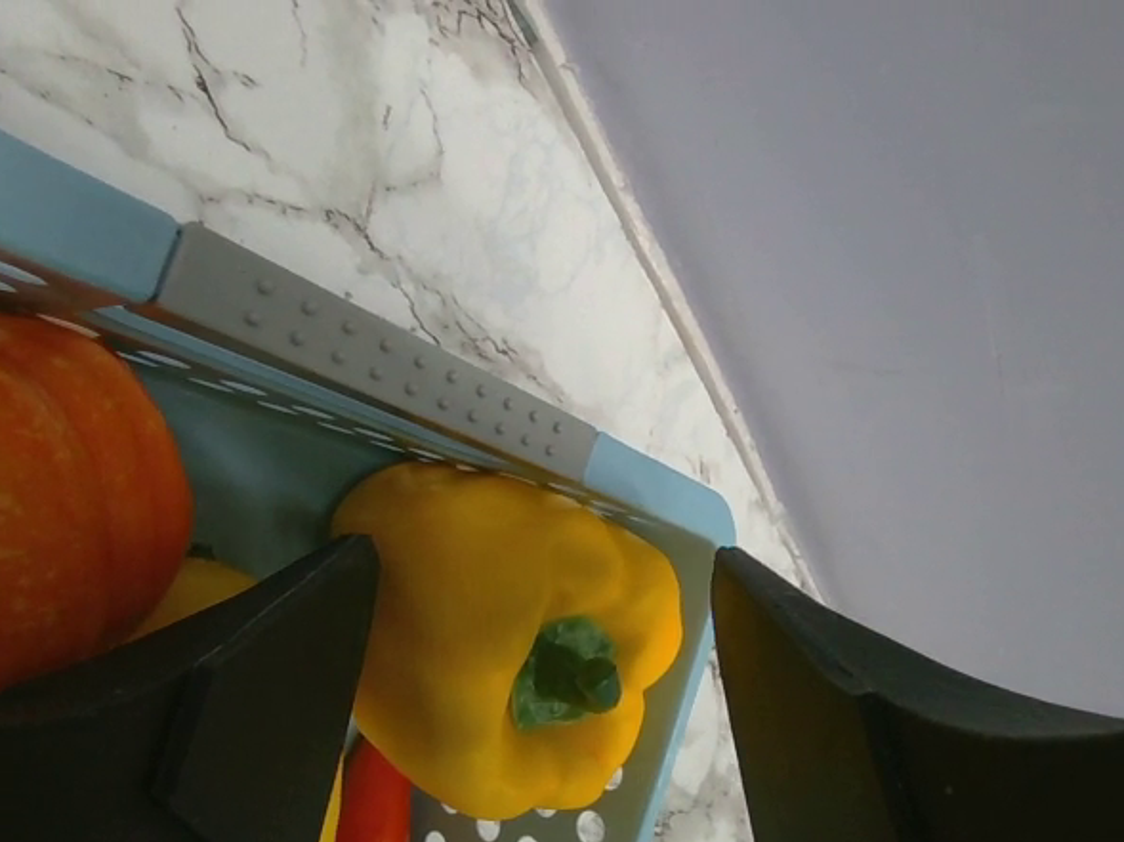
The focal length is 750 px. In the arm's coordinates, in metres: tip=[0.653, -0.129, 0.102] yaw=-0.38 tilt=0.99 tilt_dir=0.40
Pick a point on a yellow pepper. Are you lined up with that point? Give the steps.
Yellow pepper: pixel (506, 631)
Going straight down, the gripper lands at: (536, 561)
Error right in the picture ≈ -0.013 m
Error up in the picture ≈ -0.008 m
Picture right, in the arm's axes = (cos(yaw), sin(yaw)) = (cos(-0.38), sin(-0.38)) = (0.929, -0.371)
Picture up, in the arm's axes = (-sin(yaw), cos(yaw)) = (0.371, 0.929)
Move = error right × picture right + error up × picture up = -0.013 × (0.929, -0.371) + (-0.008) × (0.371, 0.929) = (-0.015, -0.003) m
Target = tip + move = (0.653, -0.129) + (-0.015, -0.003) = (0.638, -0.132) m
Distance to move = √((-0.015)² + (-0.003)²) = 0.015 m
Lined up (within 0.02 m)? 0.015 < 0.02, so yes
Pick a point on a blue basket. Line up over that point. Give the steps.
Blue basket: pixel (67, 214)
Going straight down, the gripper lands at: (536, 561)
Error right in the picture ≈ -0.073 m
Error up in the picture ≈ 0.062 m
Picture right, in the arm's axes = (cos(yaw), sin(yaw)) = (cos(-0.38), sin(-0.38)) = (0.929, -0.371)
Picture up, in the arm's axes = (-sin(yaw), cos(yaw)) = (0.371, 0.929)
Move = error right × picture right + error up × picture up = -0.073 × (0.929, -0.371) + 0.062 × (0.371, 0.929) = (-0.045, 0.085) m
Target = tip + move = (0.653, -0.129) + (-0.045, 0.085) = (0.608, -0.044) m
Distance to move = √((-0.045)² + 0.085²) = 0.096 m
Lined up before the move (within 0.02 m)? 0.096 ≥ 0.02, so no
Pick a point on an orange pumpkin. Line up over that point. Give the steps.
Orange pumpkin: pixel (48, 497)
Going straight down, the gripper lands at: (536, 561)
Error right in the picture ≈ -0.078 m
Error up in the picture ≈ 0.030 m
Picture right, in the arm's axes = (cos(yaw), sin(yaw)) = (cos(-0.38), sin(-0.38)) = (0.929, -0.371)
Picture up, in the arm's axes = (-sin(yaw), cos(yaw)) = (0.371, 0.929)
Move = error right × picture right + error up × picture up = -0.078 × (0.929, -0.371) + 0.030 × (0.371, 0.929) = (-0.061, 0.057) m
Target = tip + move = (0.653, -0.129) + (-0.061, 0.057) = (0.592, -0.072) m
Distance to move = √((-0.061)² + 0.057²) = 0.083 m
Lined up before the move (within 0.02 m)? 0.083 ≥ 0.02, so no
